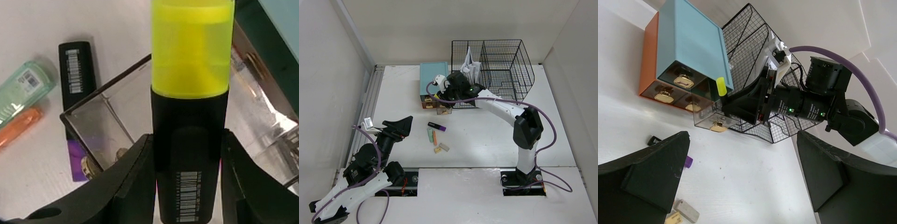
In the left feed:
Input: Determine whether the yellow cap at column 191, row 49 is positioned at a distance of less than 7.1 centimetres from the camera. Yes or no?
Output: no
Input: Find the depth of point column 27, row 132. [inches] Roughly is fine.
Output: Somewhere near 12 inches.
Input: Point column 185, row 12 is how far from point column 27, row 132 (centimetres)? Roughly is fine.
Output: About 22 centimetres.
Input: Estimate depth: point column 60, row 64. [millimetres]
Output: Its depth is about 287 millimetres.
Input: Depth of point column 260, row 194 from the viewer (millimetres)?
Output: The depth is 83 millimetres.
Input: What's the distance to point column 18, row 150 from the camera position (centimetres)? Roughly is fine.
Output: 31 centimetres or so.
